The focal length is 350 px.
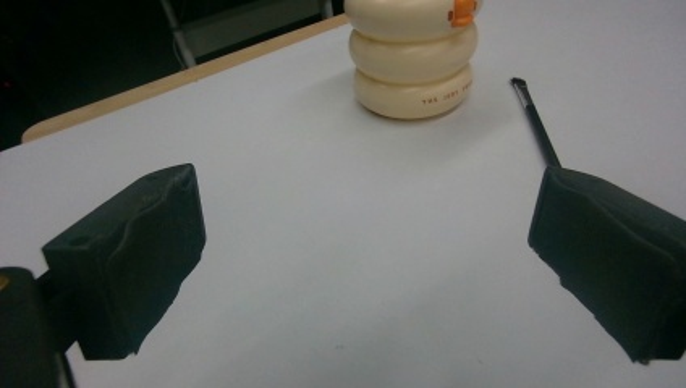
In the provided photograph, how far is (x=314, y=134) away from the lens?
0.294 m

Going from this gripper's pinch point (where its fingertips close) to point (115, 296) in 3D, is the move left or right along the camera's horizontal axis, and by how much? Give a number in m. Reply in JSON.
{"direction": "left", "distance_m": 0.050}

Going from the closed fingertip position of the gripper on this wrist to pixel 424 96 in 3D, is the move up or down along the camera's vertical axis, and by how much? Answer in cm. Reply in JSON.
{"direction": "up", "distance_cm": 8.2}

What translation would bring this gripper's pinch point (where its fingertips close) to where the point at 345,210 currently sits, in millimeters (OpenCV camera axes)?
(-8, 5, 114)

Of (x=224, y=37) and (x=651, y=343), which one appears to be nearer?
(x=651, y=343)

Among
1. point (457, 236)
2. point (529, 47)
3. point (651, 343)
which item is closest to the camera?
point (651, 343)

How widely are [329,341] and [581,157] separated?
209 millimetres

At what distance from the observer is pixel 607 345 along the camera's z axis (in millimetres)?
152

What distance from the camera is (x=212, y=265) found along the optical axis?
0.677 feet

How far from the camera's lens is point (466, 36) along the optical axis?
25.6 cm

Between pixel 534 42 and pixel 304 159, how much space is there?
29.2 cm

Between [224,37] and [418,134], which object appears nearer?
[418,134]

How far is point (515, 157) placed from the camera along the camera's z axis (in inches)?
9.67

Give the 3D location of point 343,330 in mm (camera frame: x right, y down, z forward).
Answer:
(1, 67, 170)

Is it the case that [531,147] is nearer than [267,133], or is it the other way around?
[531,147]

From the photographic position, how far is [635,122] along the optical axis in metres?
0.260

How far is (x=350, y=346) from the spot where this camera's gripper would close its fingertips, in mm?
84

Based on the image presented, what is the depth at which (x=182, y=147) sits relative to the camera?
0.302 metres

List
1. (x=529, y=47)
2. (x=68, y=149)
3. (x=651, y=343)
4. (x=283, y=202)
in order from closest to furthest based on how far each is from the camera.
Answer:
(x=651, y=343), (x=283, y=202), (x=68, y=149), (x=529, y=47)

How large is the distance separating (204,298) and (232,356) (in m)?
0.039

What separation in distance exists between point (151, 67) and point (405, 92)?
157.1 centimetres

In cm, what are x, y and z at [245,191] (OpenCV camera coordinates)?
(-6.9, -0.1, 25.1)

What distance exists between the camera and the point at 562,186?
0.078 metres

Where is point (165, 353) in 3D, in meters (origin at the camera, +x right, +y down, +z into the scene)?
(-0.086, 0.079, 0.171)

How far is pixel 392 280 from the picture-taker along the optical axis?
187mm

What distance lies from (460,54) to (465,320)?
19.0 centimetres

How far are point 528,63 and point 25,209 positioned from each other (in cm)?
45.4
